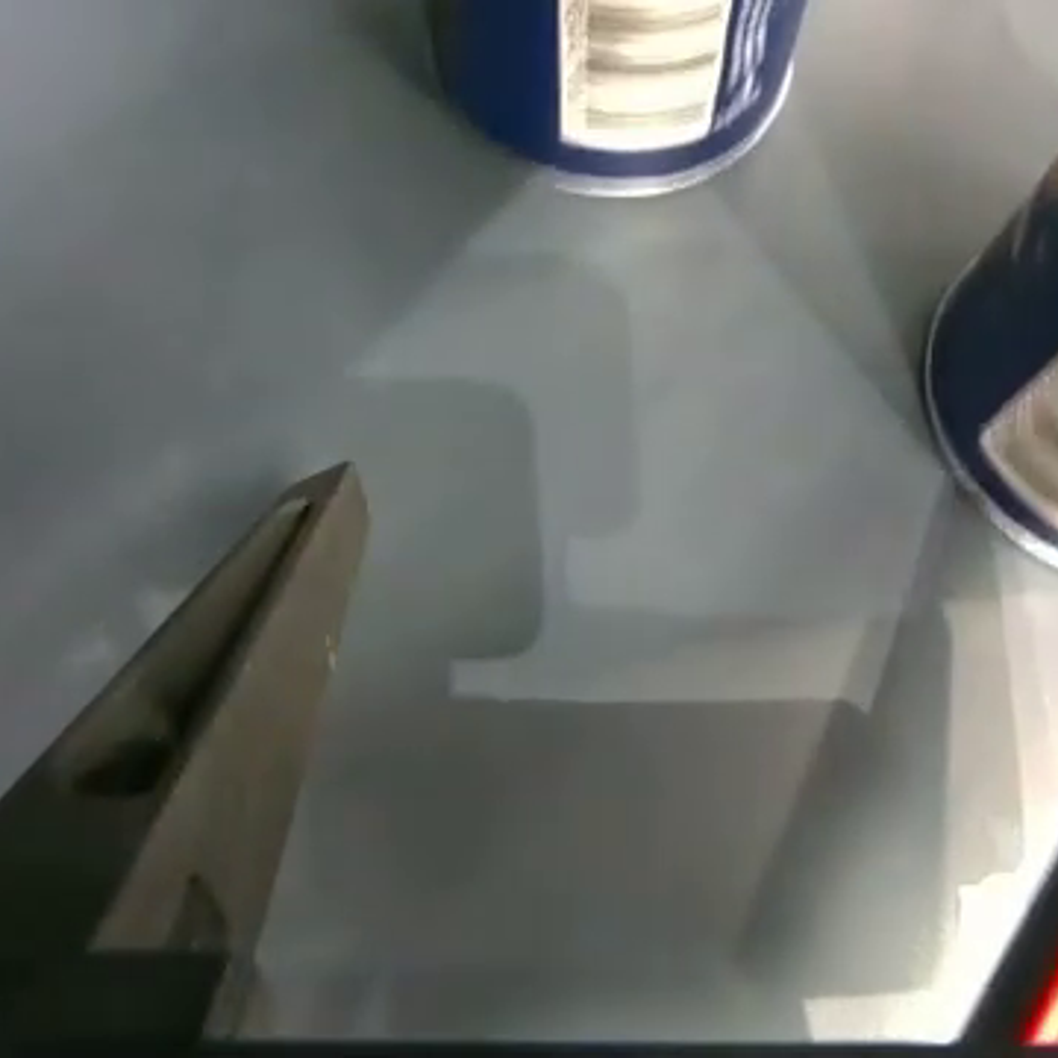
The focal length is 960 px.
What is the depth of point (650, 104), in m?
0.150
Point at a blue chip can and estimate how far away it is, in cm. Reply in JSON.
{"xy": [630, 89], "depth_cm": 14.7}
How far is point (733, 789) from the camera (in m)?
0.147
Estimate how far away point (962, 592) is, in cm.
15.8
